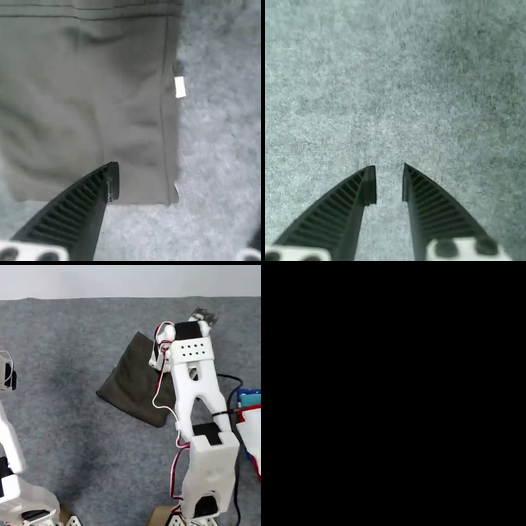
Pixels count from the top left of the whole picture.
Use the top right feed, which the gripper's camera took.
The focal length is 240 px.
### From the camera, how far is the point at x=361, y=157? Use a full sentence.
In camera coordinates, the point at x=361, y=157 has a depth of 25.1 cm.

### Between the point at x=494, y=29 and the point at x=361, y=157, how far is it? Use a full sentence.
In the real scene, the point at x=361, y=157 and the point at x=494, y=29 are separated by 17.6 cm, point to point.

### Tell me the distance from the viewpoint to the point at x=475, y=174. Use a full sentence.
Seen from the camera, the point at x=475, y=174 lies at a depth of 24.8 cm.

### please estimate depth for the point at x=376, y=151
Use a full sentence.
As far as I can tell, the point at x=376, y=151 is 24.9 cm from the camera.

### Work out how far the point at x=494, y=29 is from the camera's viewpoint. Use a full sentence.
The z-distance from the camera to the point at x=494, y=29 is 22.9 cm.

